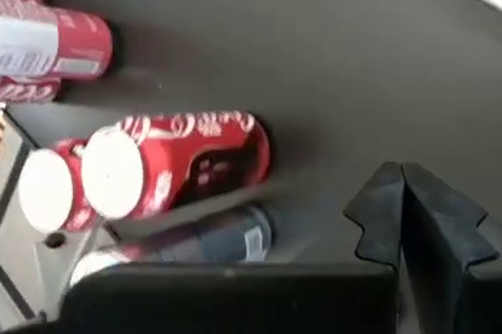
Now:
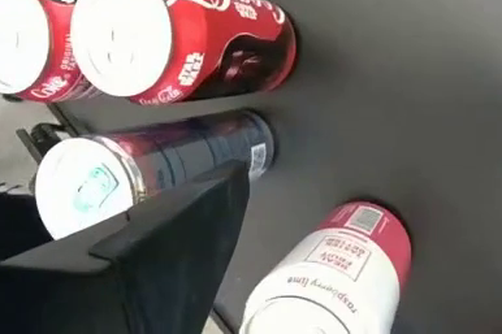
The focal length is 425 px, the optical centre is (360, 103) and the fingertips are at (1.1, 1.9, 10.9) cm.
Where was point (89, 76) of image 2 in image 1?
[96, 208]
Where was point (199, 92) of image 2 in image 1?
[178, 201]
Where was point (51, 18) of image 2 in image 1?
[72, 170]
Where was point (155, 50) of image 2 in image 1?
[134, 179]
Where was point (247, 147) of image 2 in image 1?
[240, 235]
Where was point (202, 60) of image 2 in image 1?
[171, 178]
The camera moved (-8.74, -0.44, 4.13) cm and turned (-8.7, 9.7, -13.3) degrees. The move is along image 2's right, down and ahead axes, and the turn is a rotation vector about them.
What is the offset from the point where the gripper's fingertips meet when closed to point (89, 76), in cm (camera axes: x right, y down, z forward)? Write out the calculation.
Match in image 1: (96, 208)
Lens distortion: small
Corrected for the turn = (96, 208) rotated by (8.7, -9.7, 13.3) degrees = (-23, 72)
Disparity in x = -23 - 89 = -112 px
Pixels from centre = -23 - 360 = -383 px
Depth = (focal length · move right - pixels from centre · move ahead) / disparity = (425 · (-8.74) - (-383) · 4.13) / (-112) = (-3714.5 - (-1581.79)) / (-112) = -2132.71 / (-112) = 19.0 cm
Right of the camera ≈ -12.3 cm
Down from the camera ≈ -1.2 cm
Offset = (right, down, depth) - fingertips = (-12.3, -1.2, 19.0) - (1.1, 1.9, 10.9) = (-13.4, -3.1, 8.1) cm
Between the fingers? no
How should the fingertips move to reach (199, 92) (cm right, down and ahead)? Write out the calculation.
Match in image 1: (178, 201)
Lens distortion: small
Corrected for the turn = (178, 201) rotated by (8.7, -9.7, 13.3) degrees = (78, 85)
Disparity in x = 78 - 199 = -121 px
Pixels from centre = 78 - 360 = -282 px
Depth = (focal length · move right - pixels from centre · move ahead) / disparity = (425 · (-8.74) - (-282) · 4.13) / (-121) = (-3714.5 - (-1164.66)) / (-121) = -2549.84 / (-121) = 21.1 cm
Right of the camera = (x - centre x) · depth / focal length = (199 - 360) · 21.1 / 425 = -8.0 cm
Down from the camera = (y - centre y) · depth / focal length = (92 - 103) · 21.1 / 425 = -0.5 cm
Offset = (right, down, depth) - fingertips = (-8.0, -0.5, 21.1) - (1.1, 1.9, 10.9) = (-9.1, -2.4, 10.2) cm
Between the fingers? no
